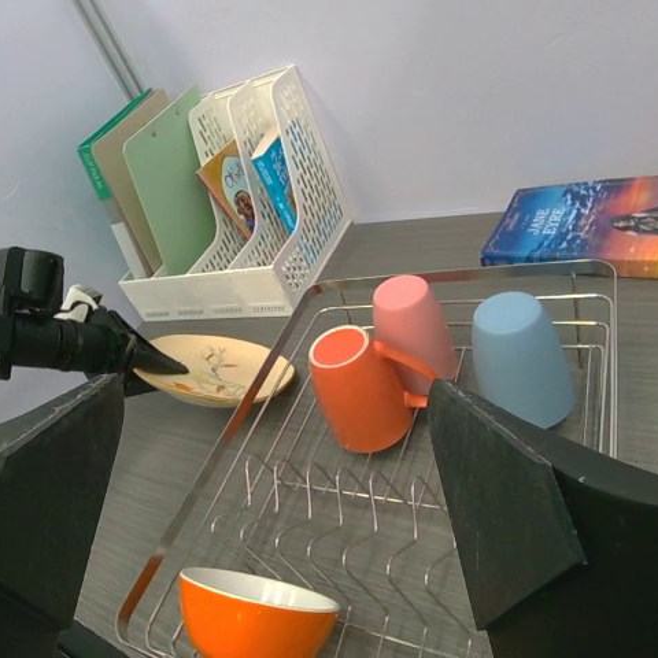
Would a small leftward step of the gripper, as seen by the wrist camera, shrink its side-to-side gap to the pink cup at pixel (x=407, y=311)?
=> no
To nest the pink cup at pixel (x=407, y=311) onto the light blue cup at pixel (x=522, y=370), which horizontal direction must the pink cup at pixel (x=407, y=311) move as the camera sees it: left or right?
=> right
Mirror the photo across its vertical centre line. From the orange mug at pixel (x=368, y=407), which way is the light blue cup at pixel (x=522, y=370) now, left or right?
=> left
